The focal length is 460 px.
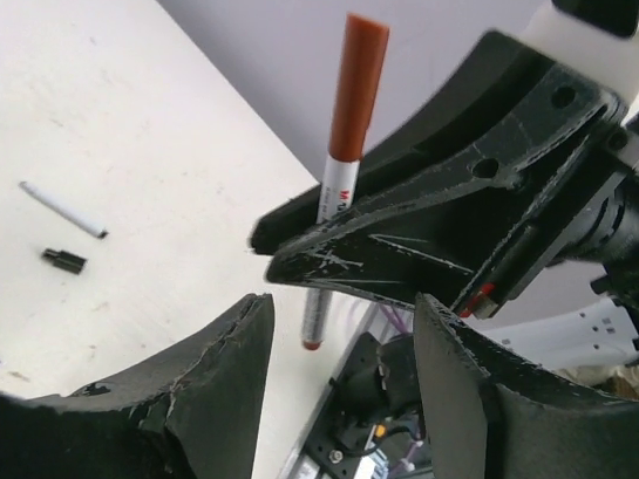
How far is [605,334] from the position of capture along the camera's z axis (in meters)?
0.433

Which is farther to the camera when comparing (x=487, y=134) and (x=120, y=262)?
(x=120, y=262)

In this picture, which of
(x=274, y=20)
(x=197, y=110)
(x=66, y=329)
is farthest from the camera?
(x=274, y=20)

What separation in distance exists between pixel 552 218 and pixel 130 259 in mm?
409

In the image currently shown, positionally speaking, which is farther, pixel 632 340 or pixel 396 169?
pixel 632 340

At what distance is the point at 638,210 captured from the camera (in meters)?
0.215

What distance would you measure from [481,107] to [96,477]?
163 millimetres

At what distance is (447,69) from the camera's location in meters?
0.632

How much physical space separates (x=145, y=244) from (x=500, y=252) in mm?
404

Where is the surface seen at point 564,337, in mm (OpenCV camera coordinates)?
(247, 99, 447)

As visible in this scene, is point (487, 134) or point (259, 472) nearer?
point (487, 134)

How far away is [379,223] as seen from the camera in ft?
0.523

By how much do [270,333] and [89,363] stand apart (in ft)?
1.042

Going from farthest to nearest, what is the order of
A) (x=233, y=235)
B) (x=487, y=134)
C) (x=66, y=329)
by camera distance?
(x=233, y=235), (x=66, y=329), (x=487, y=134)

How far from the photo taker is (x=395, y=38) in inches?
25.21

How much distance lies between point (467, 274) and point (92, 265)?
0.378 metres

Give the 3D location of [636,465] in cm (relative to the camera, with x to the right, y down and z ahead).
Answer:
(2.8, 2.0, 3.8)

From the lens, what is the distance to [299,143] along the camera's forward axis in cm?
75.3

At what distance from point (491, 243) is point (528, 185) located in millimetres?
25

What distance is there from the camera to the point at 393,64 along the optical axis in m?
0.659

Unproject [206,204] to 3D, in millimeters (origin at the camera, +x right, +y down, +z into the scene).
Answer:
(-137, -43, 570)

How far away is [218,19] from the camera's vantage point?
727 millimetres

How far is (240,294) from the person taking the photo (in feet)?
1.756
